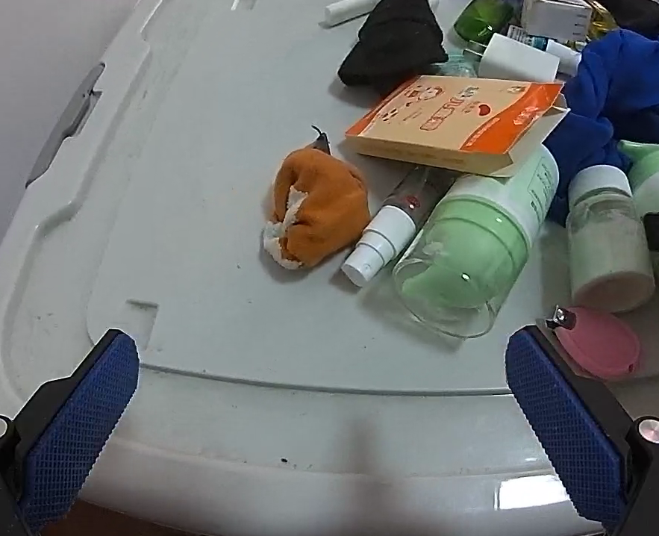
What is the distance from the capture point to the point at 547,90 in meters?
0.187

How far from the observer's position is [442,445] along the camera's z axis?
0.582 ft

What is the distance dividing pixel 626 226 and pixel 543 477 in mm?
116

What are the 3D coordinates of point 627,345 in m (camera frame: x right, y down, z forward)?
(0.138, 0.040, 0.179)

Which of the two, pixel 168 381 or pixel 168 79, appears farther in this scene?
pixel 168 79

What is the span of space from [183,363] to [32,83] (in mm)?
510

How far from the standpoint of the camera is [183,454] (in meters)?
0.175

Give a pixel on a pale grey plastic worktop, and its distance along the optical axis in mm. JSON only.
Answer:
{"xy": [210, 82], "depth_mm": 288}

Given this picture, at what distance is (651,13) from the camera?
269mm

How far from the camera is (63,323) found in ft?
0.674

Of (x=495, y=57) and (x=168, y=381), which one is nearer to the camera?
(x=168, y=381)

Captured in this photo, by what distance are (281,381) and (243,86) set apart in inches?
7.76

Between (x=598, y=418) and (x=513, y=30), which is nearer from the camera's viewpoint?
(x=598, y=418)

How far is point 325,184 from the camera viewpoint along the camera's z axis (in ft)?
0.661

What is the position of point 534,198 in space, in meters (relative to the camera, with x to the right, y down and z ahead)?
(0.090, -0.029, 0.185)

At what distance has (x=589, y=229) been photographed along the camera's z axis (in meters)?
0.188

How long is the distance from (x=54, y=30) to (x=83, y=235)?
18.57 inches

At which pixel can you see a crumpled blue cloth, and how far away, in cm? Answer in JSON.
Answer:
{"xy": [642, 96], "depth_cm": 20.2}

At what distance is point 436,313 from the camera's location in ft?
0.622

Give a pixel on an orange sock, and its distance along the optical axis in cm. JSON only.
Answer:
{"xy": [321, 210], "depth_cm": 19.8}

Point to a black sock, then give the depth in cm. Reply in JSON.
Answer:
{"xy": [395, 44], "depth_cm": 25.7}
